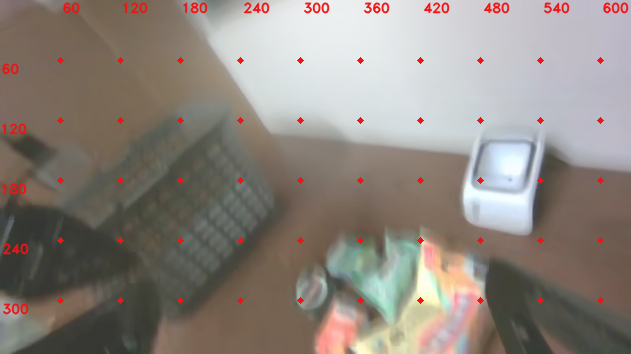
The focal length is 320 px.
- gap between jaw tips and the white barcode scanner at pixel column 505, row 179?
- 44.2 cm
